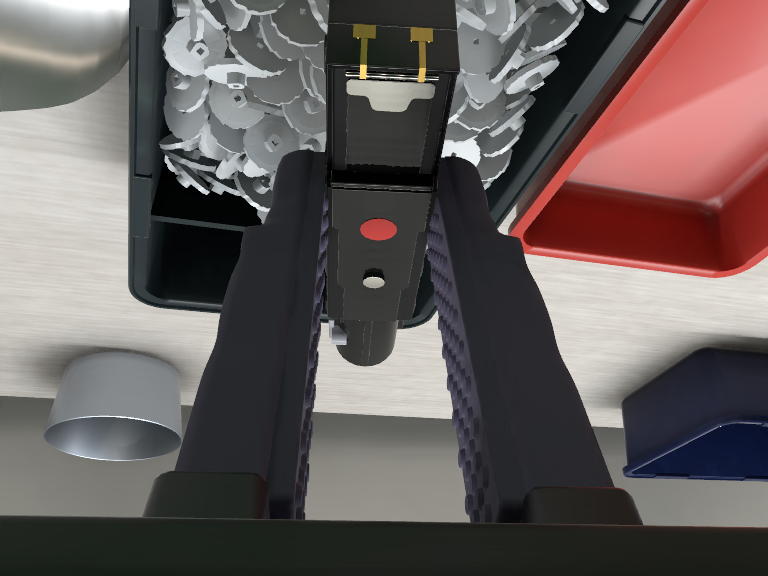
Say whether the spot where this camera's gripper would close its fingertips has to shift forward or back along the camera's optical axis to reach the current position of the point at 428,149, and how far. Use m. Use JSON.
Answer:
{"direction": "back", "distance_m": 0.030}

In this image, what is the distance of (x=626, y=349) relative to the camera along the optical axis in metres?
0.527

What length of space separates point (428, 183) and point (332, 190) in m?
0.020

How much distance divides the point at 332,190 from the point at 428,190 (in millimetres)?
20

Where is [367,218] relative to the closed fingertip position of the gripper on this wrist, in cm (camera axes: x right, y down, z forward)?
(-0.2, 0.9, -1.7)

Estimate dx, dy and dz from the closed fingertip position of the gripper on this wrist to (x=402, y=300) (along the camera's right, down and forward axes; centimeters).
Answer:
(0.6, 2.8, 1.4)

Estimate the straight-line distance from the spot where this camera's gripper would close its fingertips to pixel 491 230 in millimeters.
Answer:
43

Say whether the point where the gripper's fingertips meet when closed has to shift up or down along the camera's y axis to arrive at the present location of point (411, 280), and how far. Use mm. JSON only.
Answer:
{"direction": "down", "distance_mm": 22}

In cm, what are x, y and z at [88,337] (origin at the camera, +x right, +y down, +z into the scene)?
(-19.4, 3.2, 45.7)

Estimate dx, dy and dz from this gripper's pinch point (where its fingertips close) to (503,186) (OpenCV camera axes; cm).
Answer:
(4.5, -1.2, 8.6)

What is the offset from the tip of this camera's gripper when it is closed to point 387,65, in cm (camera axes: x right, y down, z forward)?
(0.2, -1.3, -4.9)

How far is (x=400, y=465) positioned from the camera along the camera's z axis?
635 millimetres

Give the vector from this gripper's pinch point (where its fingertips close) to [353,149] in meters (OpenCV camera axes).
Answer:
(-0.004, -0.003, -0.030)

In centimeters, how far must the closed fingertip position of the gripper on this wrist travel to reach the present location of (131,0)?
7.8

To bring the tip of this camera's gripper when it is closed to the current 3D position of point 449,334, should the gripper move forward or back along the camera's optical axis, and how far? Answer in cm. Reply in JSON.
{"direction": "back", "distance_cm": 4.9}

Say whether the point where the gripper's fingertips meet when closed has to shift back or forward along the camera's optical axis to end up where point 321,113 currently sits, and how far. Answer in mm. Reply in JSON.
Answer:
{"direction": "forward", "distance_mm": 52}

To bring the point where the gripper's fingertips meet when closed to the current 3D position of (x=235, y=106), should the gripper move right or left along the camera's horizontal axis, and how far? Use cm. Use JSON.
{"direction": "left", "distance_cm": 4.5}

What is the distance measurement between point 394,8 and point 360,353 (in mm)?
114

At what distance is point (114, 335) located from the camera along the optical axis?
45.7 centimetres

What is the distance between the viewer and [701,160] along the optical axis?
339mm
